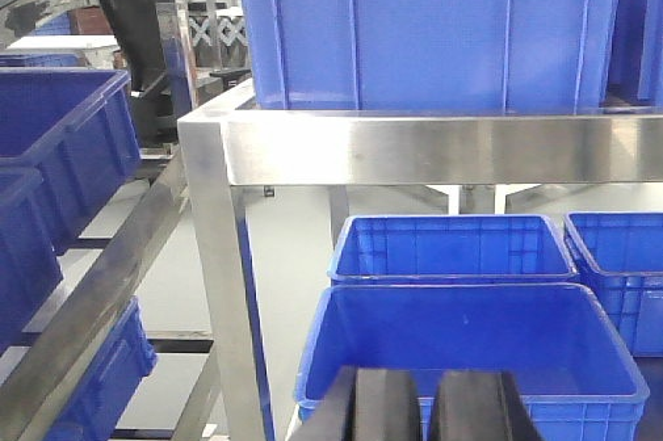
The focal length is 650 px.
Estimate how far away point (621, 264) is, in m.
1.38
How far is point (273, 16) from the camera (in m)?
0.56
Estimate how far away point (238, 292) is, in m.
0.61
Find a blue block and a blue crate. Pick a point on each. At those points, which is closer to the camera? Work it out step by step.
Blue block: at (496, 50), depth: about 57.0 cm
Blue crate: at (546, 332), depth: about 104.6 cm
Depths: 57.0 < 104.6
Closer: blue block
